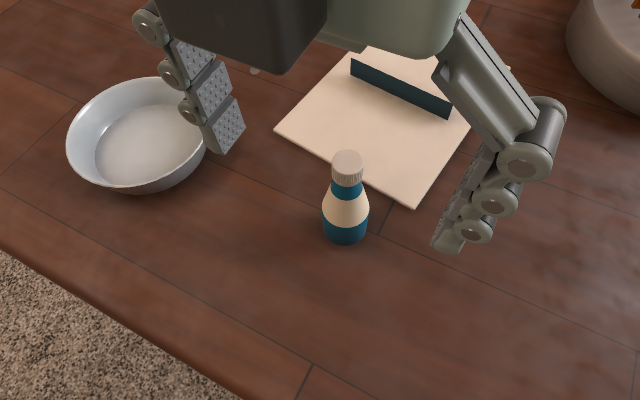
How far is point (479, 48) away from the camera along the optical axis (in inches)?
4.21

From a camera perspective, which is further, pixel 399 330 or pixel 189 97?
pixel 399 330

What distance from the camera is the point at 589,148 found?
0.428 meters

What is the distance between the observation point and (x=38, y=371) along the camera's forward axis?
1.042 m

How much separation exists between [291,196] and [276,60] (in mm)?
332

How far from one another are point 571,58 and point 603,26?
5.5 cm

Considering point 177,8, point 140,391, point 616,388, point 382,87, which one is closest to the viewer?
point 177,8

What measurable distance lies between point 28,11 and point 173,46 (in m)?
0.594

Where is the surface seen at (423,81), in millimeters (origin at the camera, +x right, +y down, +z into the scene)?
(123, -141, 478)

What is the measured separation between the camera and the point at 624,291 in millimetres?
351

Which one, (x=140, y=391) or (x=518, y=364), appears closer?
(x=518, y=364)

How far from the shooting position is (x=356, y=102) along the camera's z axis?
464 millimetres

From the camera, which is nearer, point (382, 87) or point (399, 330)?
point (399, 330)

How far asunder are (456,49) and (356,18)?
3.4 cm

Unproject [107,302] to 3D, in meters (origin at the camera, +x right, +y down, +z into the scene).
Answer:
(-0.191, 0.092, 0.361)

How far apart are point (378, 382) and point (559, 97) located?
1.245 ft

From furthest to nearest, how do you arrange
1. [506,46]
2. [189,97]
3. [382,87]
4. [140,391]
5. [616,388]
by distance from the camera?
1. [140,391]
2. [506,46]
3. [382,87]
4. [616,388]
5. [189,97]

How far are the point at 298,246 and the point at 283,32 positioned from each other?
1.038 feet

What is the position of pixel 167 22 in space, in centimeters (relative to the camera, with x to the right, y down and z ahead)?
(-3.3, -3.8, 8.6)

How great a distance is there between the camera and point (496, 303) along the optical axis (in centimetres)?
34.9

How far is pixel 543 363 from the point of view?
0.324 meters

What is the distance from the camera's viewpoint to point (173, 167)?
0.426 meters

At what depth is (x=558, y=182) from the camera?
16.07 inches
